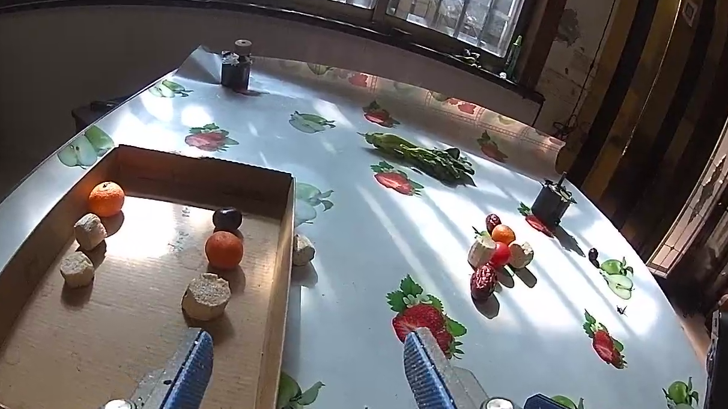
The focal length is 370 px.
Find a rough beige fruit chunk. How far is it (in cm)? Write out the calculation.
Position in the image: (208, 293)
Edge pixels: (195, 319), (217, 275)
Span in pixels = √((217 − 195)² + (319 − 275)²) = 49 px
Real span ≈ 3.6 cm
Distance = focal length × real span / span in pixels = 370 × 3.6 / 49 = 27.2 cm
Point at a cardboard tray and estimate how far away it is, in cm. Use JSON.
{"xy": [45, 353], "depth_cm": 20.0}
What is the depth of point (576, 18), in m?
1.047
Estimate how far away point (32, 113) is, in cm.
138.0
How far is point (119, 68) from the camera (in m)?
1.287
